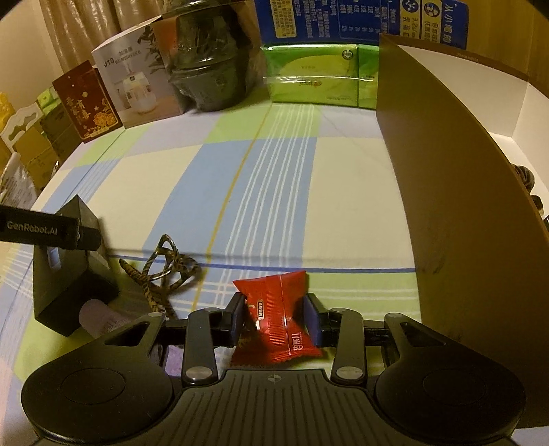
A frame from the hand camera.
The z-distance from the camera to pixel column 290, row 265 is 184 millimeters.
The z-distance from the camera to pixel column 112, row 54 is 273 millimeters.
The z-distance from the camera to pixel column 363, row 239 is 189 millimeters.
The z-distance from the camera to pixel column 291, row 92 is 325 millimeters.
